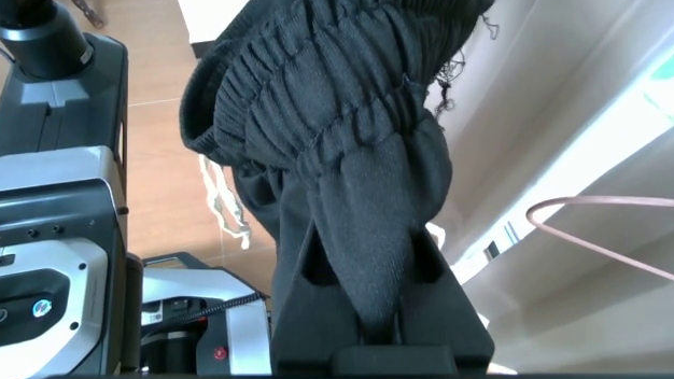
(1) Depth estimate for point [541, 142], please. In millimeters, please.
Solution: Looks like 698 millimeters.
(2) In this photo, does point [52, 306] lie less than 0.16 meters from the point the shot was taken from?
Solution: No
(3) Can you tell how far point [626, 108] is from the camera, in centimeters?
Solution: 51.8 centimeters from the camera.
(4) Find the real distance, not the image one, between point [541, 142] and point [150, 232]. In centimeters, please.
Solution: Looks like 126.1 centimeters.
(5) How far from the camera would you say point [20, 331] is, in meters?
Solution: 0.337 meters from the camera.
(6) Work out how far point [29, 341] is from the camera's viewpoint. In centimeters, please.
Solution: 32.2 centimeters, roughly.
